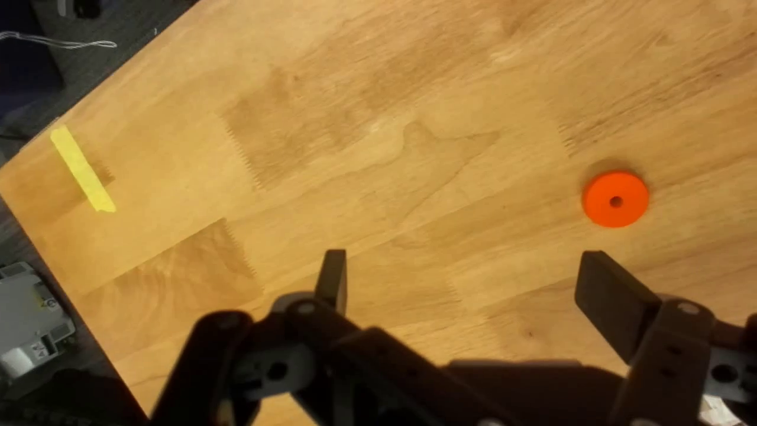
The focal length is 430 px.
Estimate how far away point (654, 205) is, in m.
0.275
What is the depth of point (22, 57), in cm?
120.1
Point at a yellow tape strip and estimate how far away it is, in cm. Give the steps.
Position in the image: (83, 168)
Endpoints: (55, 129), (107, 211)
Span in the image = sqrt((107 - 55)^2 + (211 - 129)^2) = 97 px
Actual span: about 8.7 cm
Distance from the camera = focal length * actual span / span in the image = 430 * 8.7 / 97 = 38.6 cm
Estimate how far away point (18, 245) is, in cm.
156.1
